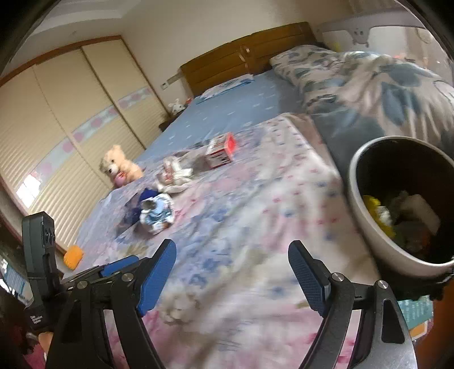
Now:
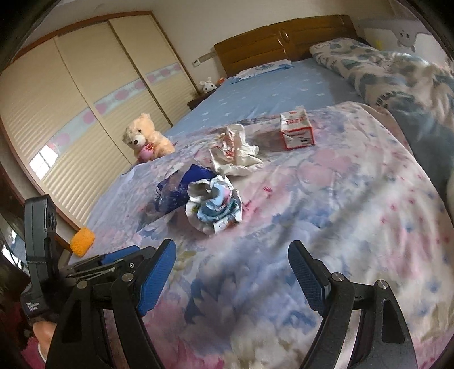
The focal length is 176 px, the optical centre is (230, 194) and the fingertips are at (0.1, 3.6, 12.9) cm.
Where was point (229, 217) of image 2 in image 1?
[163, 220]
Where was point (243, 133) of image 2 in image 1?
[175, 162]
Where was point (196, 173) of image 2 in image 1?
[146, 193]
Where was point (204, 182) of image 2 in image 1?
[149, 200]
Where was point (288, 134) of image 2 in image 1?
[210, 157]
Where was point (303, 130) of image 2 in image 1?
[220, 152]
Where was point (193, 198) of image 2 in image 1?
[145, 210]
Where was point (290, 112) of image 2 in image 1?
[219, 136]
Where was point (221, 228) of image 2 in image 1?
[160, 228]
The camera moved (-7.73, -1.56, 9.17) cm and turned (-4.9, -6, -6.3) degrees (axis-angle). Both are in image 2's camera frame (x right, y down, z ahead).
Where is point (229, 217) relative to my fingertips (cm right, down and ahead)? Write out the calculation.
In image 1: (163, 220)
Lens distortion: too large to triangulate
Depth by eye ~ 17.5 cm
Right of the camera = (x - centre x) * depth / focal length = (229 - 230) * 17.5 / 176 = -0.1 cm
Down from the camera = (y - centre y) * depth / focal length = (217 - 194) * 17.5 / 176 = 2.3 cm
Offset = (right, down, depth) - fingertips = (-0.1, 2.3, 17.5) - (0.1, 3.6, 12.9) = (-0.2, -1.3, 4.6) cm
Is that point where the fingertips would close? no
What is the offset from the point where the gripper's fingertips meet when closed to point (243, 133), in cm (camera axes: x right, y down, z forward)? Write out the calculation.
In image 1: (175, 162)
Lens distortion: too large to triangulate
Depth by eye ~ 21.9 cm
Right of the camera ~ 1.6 cm
Down from the camera ~ -8.0 cm
Offset = (right, down, depth) - fingertips = (1.6, -8.0, 21.9) - (0.1, 3.6, 12.9) = (1.5, -11.6, 9.0) cm
Is that point where the fingertips would close? no
